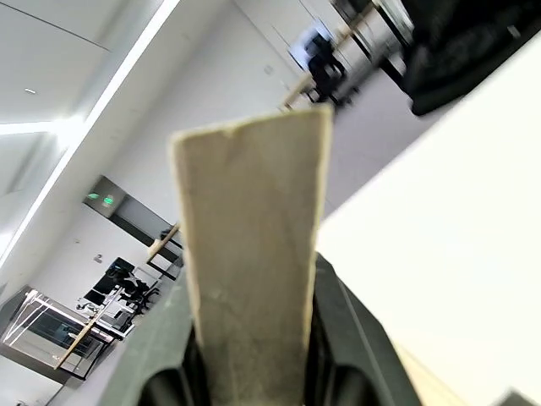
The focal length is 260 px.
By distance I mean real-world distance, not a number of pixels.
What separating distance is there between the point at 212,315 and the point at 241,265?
0.044 feet

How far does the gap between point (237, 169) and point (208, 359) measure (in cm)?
4.4

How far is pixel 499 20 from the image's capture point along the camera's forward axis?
0.887m

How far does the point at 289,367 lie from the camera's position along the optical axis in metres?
0.061

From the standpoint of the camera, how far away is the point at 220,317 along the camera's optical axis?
5.7cm

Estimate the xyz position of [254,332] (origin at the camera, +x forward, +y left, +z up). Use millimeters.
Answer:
(58, 3, -25)

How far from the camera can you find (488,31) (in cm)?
90.9

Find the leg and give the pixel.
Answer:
(253, 246)

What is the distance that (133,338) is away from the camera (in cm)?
6.2

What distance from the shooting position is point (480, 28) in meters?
0.917

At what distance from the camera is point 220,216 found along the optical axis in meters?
0.053

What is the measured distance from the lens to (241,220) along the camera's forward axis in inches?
2.08

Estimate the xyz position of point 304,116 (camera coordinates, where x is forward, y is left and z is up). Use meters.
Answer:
(0.049, -0.007, 0.020)

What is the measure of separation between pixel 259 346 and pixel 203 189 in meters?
0.037
